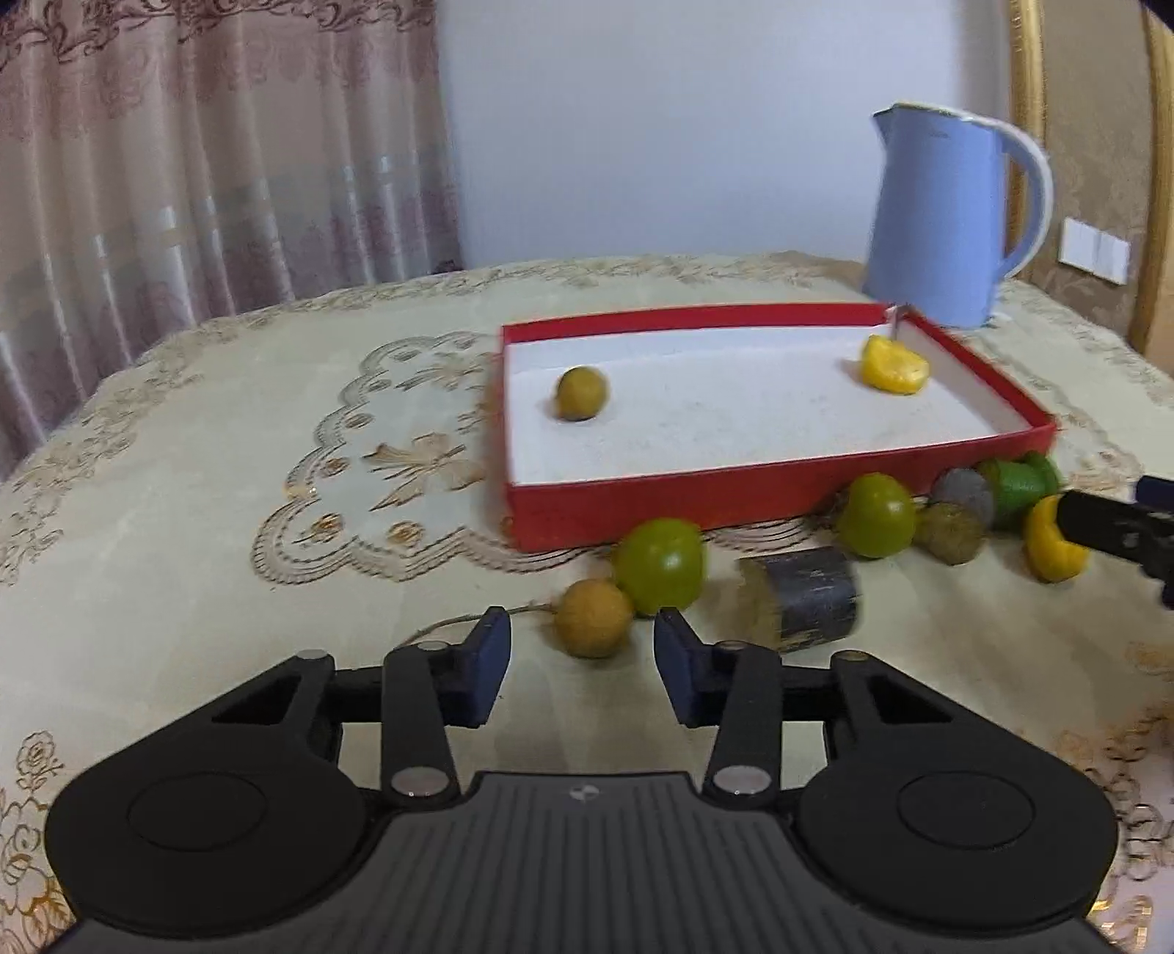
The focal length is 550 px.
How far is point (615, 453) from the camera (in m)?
0.28
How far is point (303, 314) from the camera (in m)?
0.54
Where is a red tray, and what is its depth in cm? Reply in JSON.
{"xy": [739, 412], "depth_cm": 30.8}
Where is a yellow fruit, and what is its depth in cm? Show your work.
Position in the image: (593, 617)
Opposite edges: (581, 657), (605, 580)
Apparent span = √((605 − 581)² + (657 − 580)²) = 81 px
True span ≈ 2.7 cm
Distance from the camera = focal length × true span ÷ apparent span = 550 × 2.7 ÷ 81 = 18.3 cm
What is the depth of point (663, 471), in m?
0.27
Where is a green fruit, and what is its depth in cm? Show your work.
Position in the image: (658, 564)
Opposite edges: (613, 575), (704, 557)
Apparent span = √((704 − 613)² + (575 − 557)²) = 93 px
True span ≈ 3.2 cm
Distance from the camera = focal length × true span ÷ apparent span = 550 × 3.2 ÷ 93 = 18.9 cm
